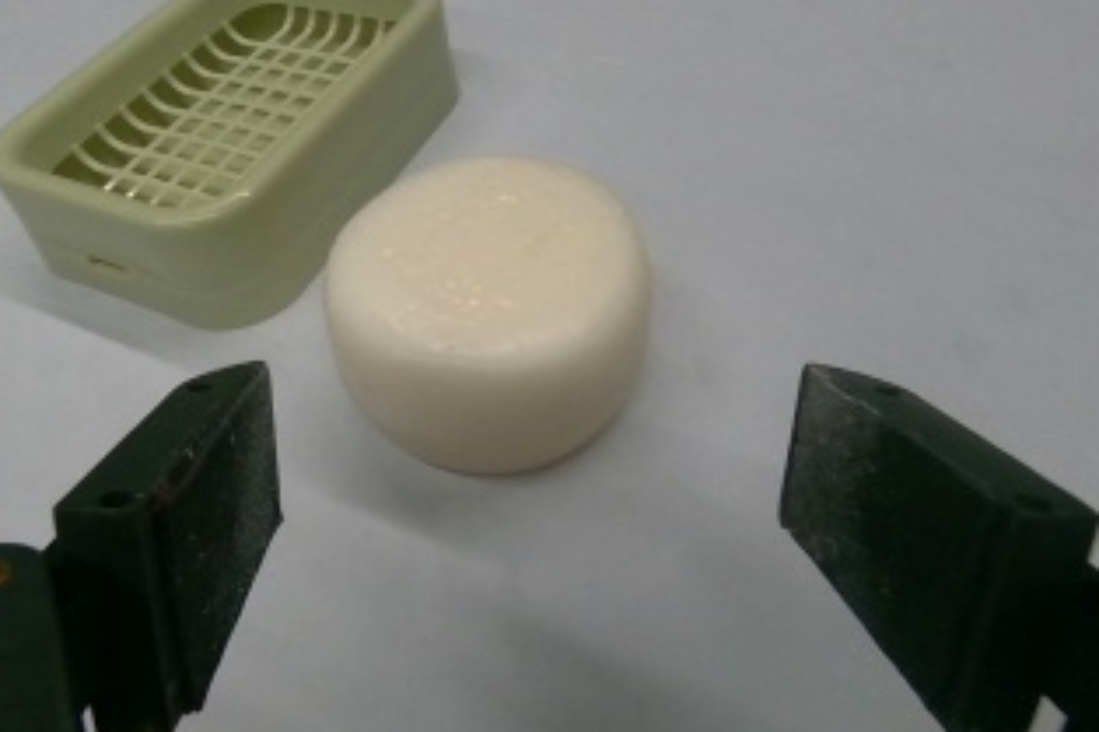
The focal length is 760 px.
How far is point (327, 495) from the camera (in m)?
0.16
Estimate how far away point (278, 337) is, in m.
0.19
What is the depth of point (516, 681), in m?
0.14
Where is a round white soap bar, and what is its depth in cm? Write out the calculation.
Location: (488, 281)
Opposite edges: (330, 315), (645, 315)
Span in the image = 645 − 330 = 315 px
Physical span ≈ 5.9 cm
Depth = focal length × physical span ÷ span in the image = 760 × 5.9 ÷ 315 = 14.2 cm
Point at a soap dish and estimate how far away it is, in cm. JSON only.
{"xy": [194, 162], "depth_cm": 21.1}
